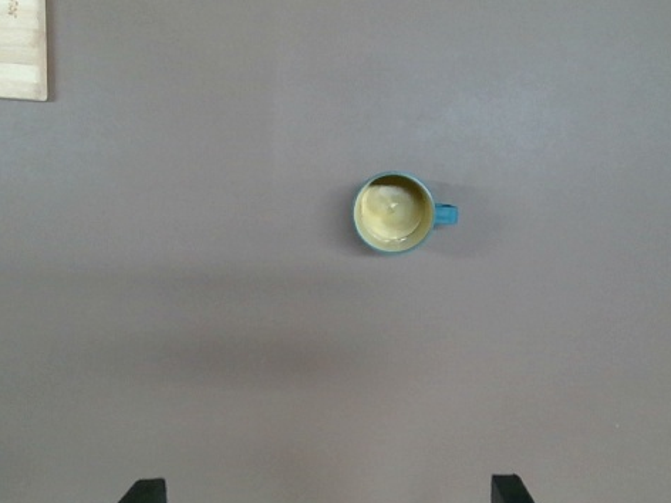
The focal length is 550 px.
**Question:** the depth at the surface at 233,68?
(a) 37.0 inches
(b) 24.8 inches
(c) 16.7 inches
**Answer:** b

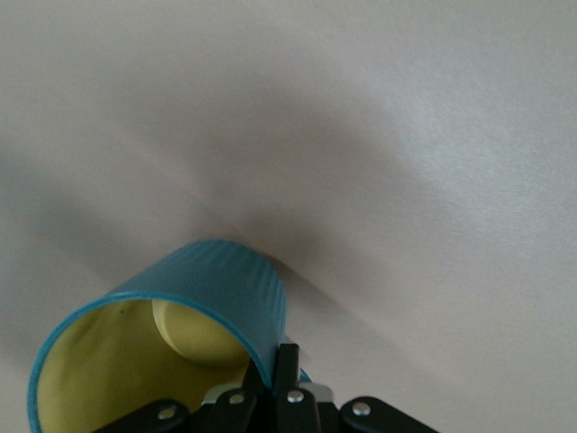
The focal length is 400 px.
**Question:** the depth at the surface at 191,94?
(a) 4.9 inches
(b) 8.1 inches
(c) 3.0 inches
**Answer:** b

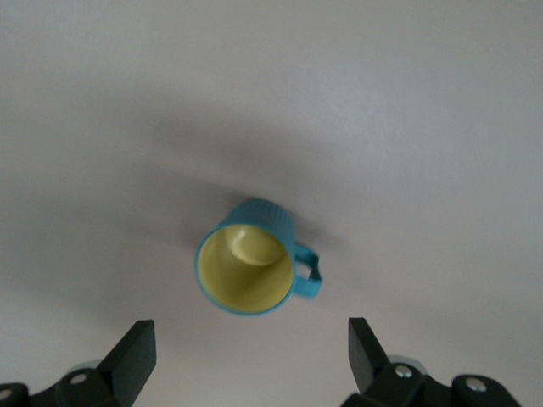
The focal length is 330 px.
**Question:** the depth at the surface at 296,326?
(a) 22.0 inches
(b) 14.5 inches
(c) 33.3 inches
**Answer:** b

